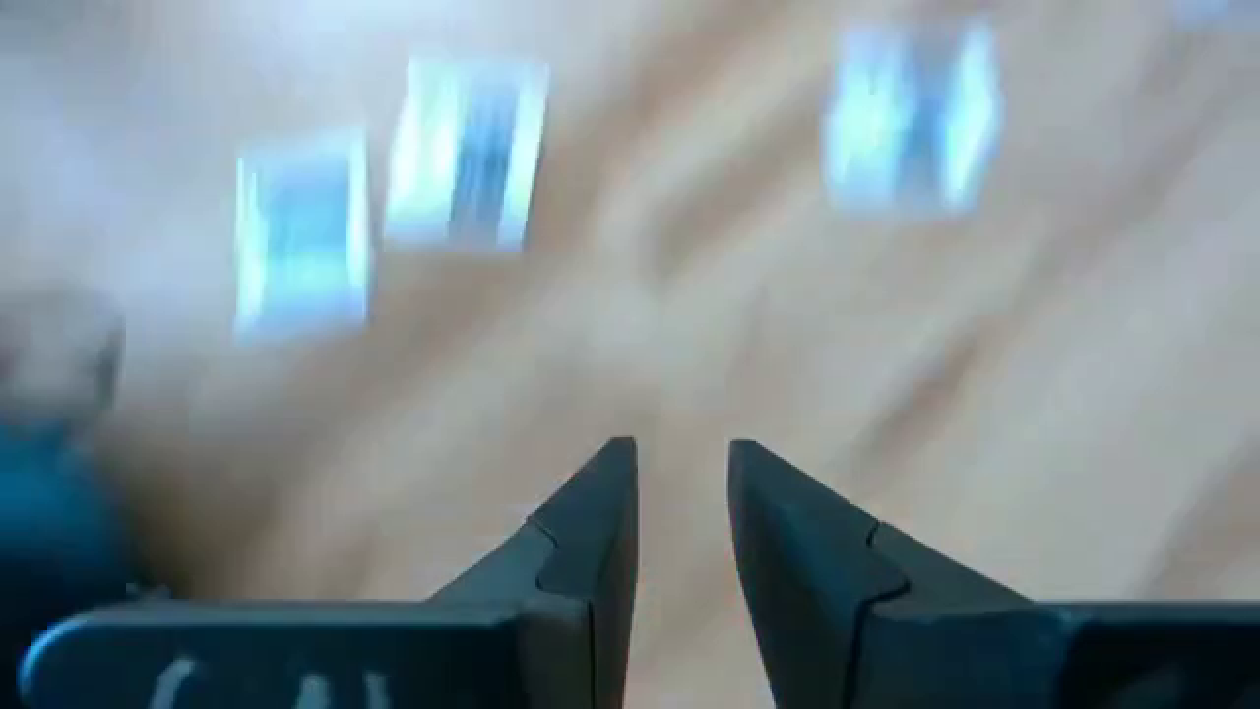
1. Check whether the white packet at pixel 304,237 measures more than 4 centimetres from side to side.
yes
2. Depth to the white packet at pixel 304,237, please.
Maybe 9.9 inches.
